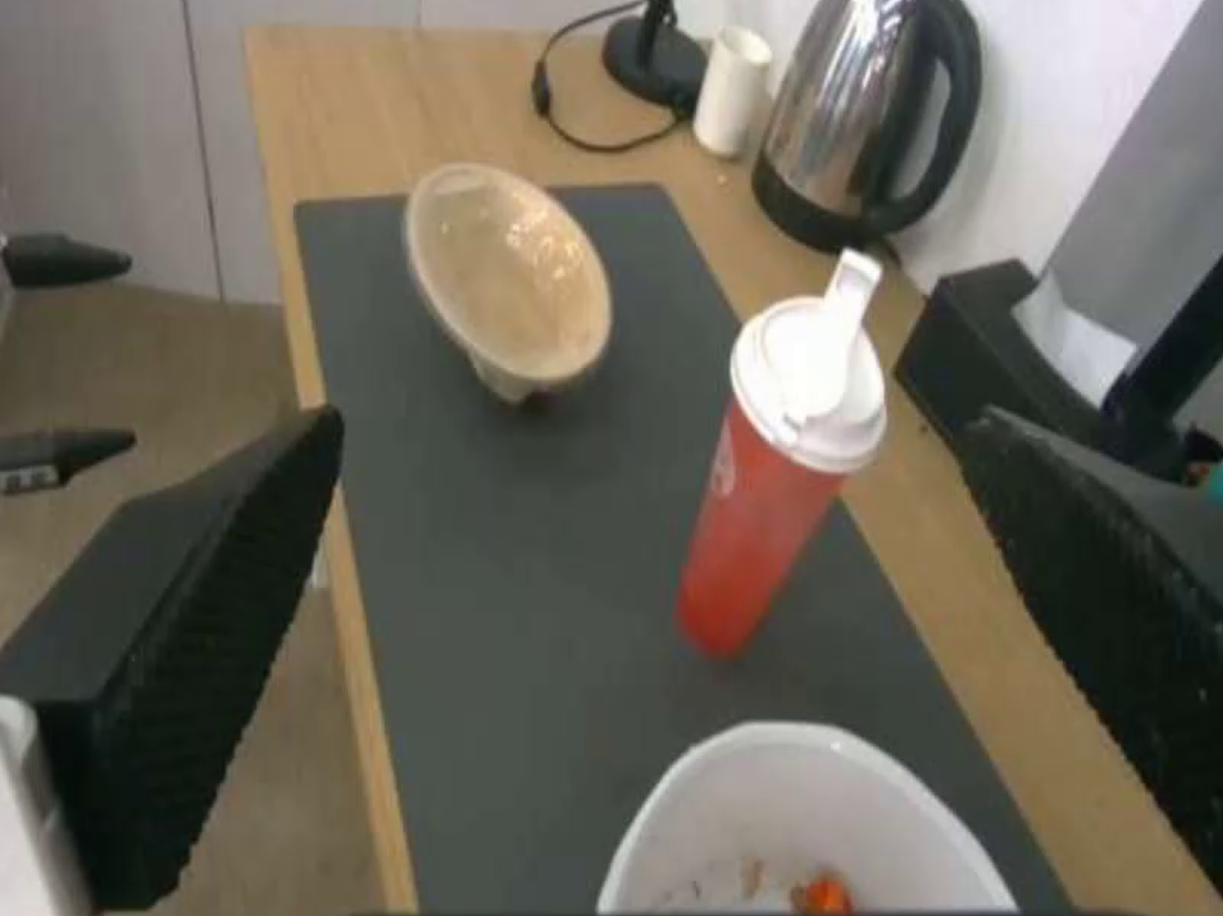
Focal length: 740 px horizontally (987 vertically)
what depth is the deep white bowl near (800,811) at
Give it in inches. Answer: Estimated at 16.4 inches.
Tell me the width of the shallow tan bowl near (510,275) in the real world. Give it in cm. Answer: Somewhere near 20.7 centimetres.
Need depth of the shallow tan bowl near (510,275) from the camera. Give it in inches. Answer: I'd say 25.5 inches.
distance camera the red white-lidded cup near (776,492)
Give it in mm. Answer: The camera is 412 millimetres from the red white-lidded cup near (776,492).
